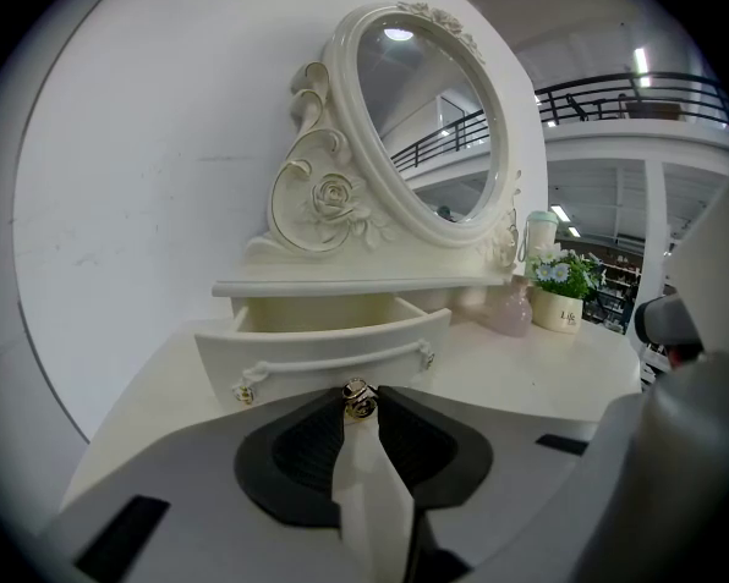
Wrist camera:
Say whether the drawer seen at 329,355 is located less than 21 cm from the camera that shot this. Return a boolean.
true
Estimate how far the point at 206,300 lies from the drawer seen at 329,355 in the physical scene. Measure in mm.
257 mm
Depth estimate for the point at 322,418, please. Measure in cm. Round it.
8 cm
